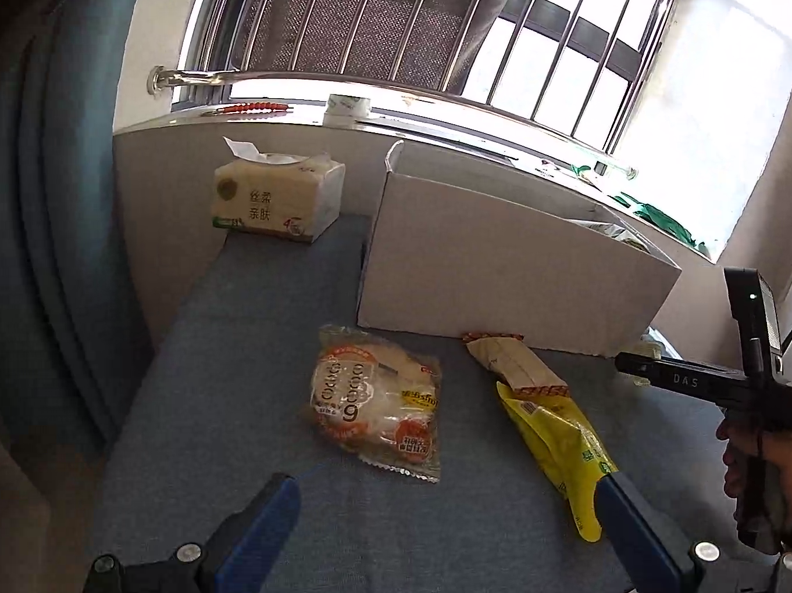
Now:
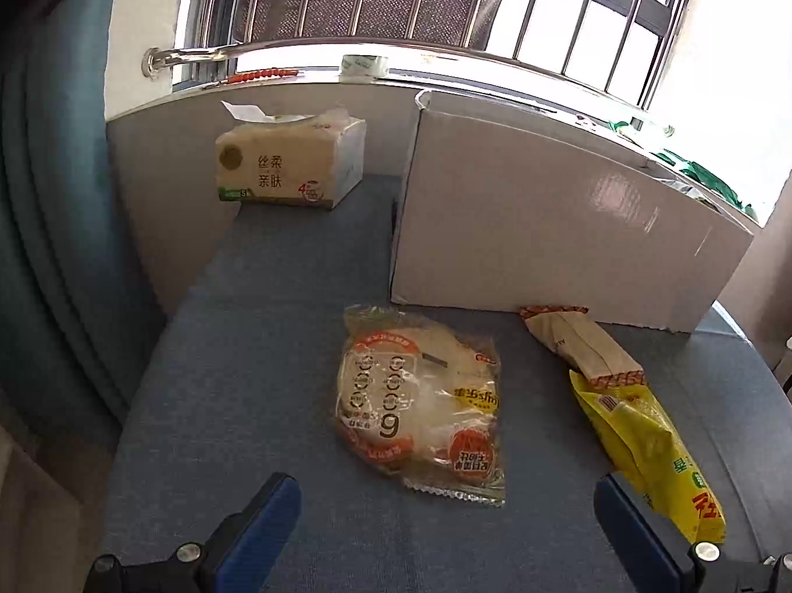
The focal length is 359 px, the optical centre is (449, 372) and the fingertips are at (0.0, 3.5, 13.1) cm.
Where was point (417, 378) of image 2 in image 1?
[373, 381]
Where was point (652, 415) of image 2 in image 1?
[569, 419]
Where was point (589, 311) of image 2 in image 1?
[525, 338]
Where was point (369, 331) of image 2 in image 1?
[338, 345]
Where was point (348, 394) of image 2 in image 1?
[320, 390]
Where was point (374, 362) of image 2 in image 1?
[341, 368]
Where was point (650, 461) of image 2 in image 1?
[565, 454]
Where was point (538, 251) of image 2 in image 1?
[484, 289]
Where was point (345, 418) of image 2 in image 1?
[317, 406]
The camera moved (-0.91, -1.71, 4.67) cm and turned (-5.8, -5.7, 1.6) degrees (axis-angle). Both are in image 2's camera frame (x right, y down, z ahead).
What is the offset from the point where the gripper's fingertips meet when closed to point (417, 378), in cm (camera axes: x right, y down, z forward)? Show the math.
Same point in image 1: (373, 381)
Lens distortion: small
Without the rotation = (373, 381) rotated by (5.8, 5.7, -1.6) degrees = (409, 346)
Parallax in y = 346 - 378 = -32 px
Pixels from centre = 346 - 372 = -26 px
Depth = (focal length * move down - pixels from centre * move ahead) / parallax = (359 * (-1.71) - (-26) * 4.67) / (-32) = (-613.89 - (-121.42)) / (-32) = -492.47 / (-32) = 15.4 cm
Right of the camera = (x - centre x) * depth / focal length = (417 - 449) * 15.4 / 359 = -1.4 cm
Down from the camera = (y - centre y) * depth / focal length = (378 - 372) * 15.4 / 359 = 0.3 cm
From the fingertips = (right, down, depth) - fingertips = (-1.4, 0.3, 15.4) - (0.0, 3.5, 13.1) = (-1.4, -3.2, 2.3) cm
Is that point where the fingertips would close? no
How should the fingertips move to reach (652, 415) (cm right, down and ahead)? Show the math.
Same point in image 1: (569, 419)
Lens distortion: too large to triangulate
Estimated depth ~ 19.4 cm
Right of the camera ~ 12.5 cm
Down from the camera ~ 2.6 cm
From the fingertips = (right, down, depth) - fingertips = (12.5, 2.6, 19.4) - (0.0, 3.5, 13.1) = (12.5, -0.9, 6.3) cm
Is that point where the fingertips would close? no
